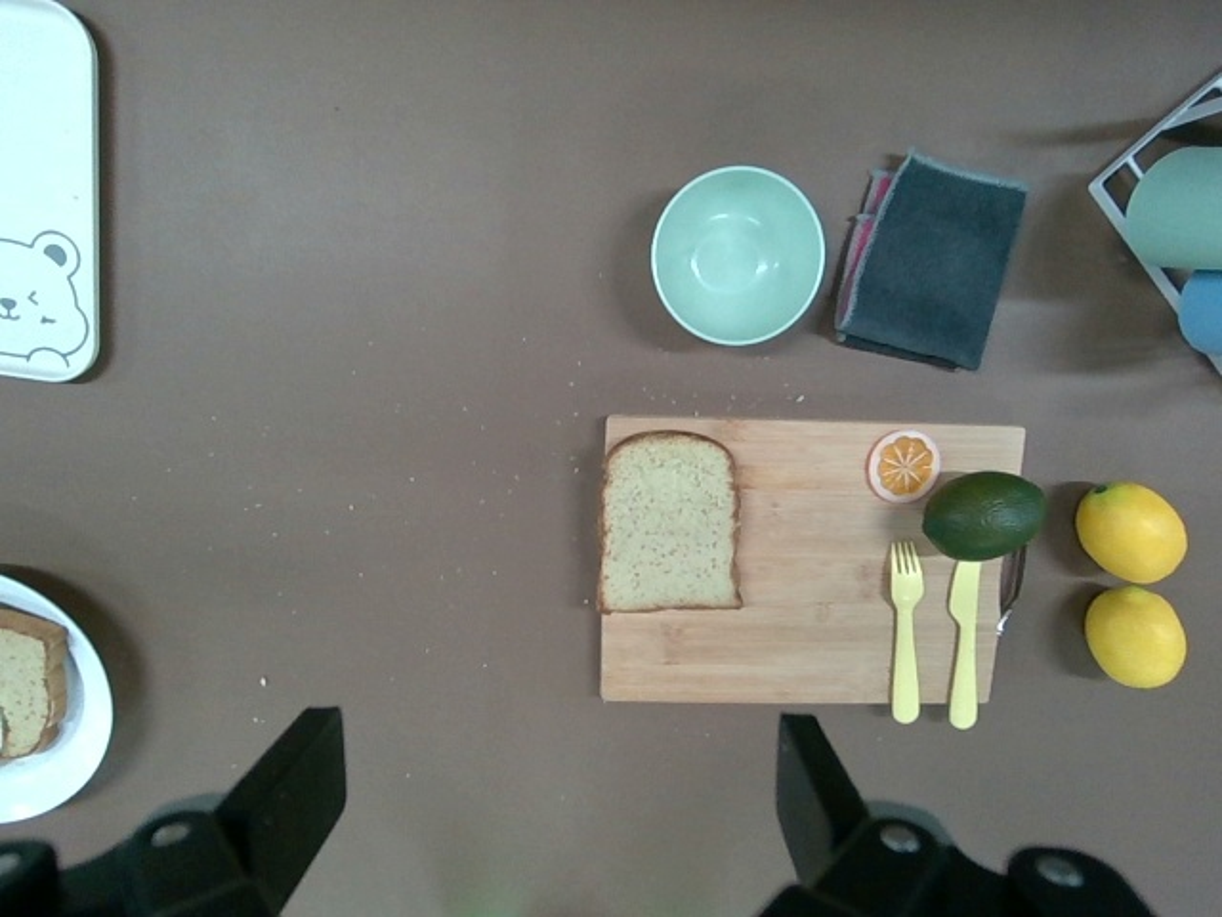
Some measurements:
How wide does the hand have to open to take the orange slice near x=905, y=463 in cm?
5.7cm
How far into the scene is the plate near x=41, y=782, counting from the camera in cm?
60.8cm
